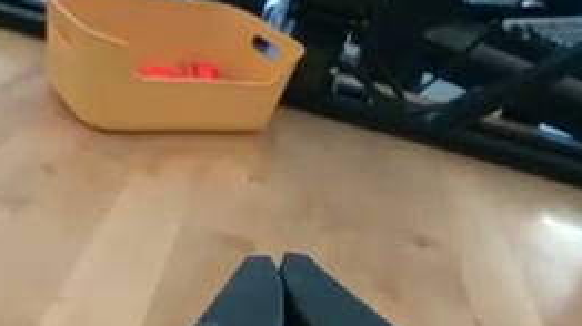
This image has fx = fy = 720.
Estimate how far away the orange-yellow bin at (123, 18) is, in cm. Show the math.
Actual size: about 20.9 cm
Edges: (47, 59), (298, 59)
Size in pixels = 298 - 47 = 251 px
Distance from the camera = focal length * actual size / size in pixels = 720 * 20.9 / 251 = 60.0 cm
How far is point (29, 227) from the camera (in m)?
0.416
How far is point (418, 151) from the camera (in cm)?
68.8
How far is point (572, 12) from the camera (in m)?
1.139
